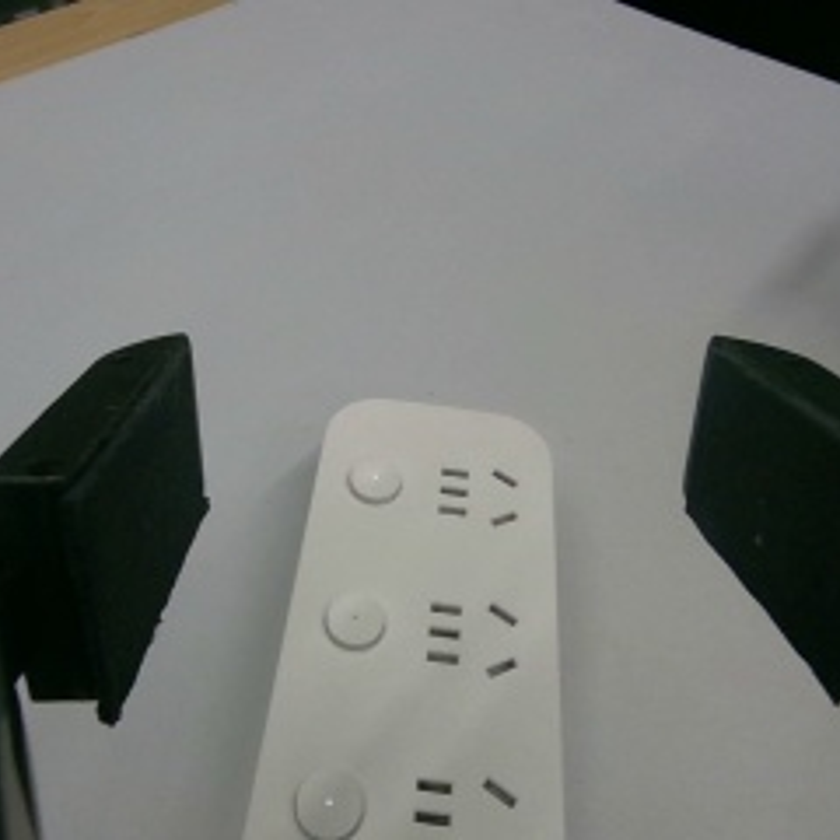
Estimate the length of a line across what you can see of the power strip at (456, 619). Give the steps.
Real size ≈ 6.7 cm
Edge pixels: (288, 619), (554, 619)
Apparent size = 554 - 288 = 266 px
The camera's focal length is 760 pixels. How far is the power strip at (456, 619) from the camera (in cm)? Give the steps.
Depth = focal length · real size / apparent size = 760 · 6.7 / 266 = 19.1 cm
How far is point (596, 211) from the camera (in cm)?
35.9
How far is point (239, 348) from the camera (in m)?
0.287
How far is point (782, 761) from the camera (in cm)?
20.3
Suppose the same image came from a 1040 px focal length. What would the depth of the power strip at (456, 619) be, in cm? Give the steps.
Depth = focal length · real size / apparent size = 1040 · 6.7 / 266 = 26.2 cm
